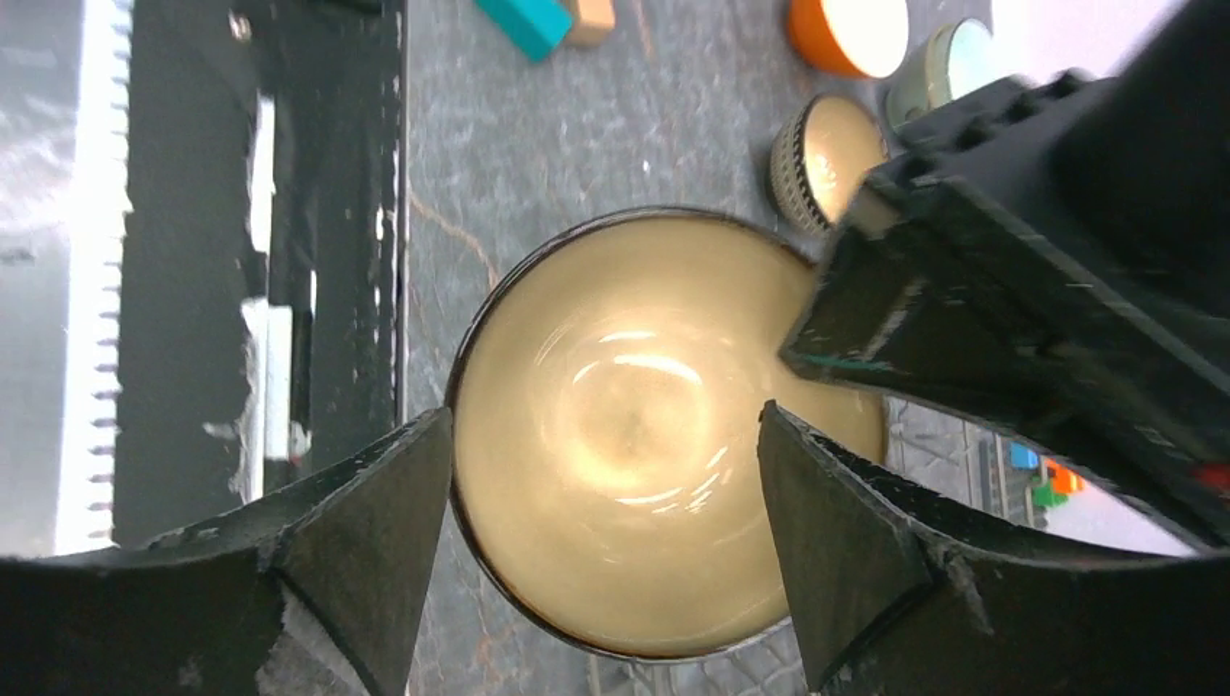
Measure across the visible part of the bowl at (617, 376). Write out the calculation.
Physical size ~ 13.0 cm
Edge pixels: (536, 624), (771, 234)
Size in pixels = sqrt((771 - 536)**2 + (624 - 234)**2) = 455 px
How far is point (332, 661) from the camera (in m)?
0.084
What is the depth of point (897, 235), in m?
0.130
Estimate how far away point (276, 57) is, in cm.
29.4
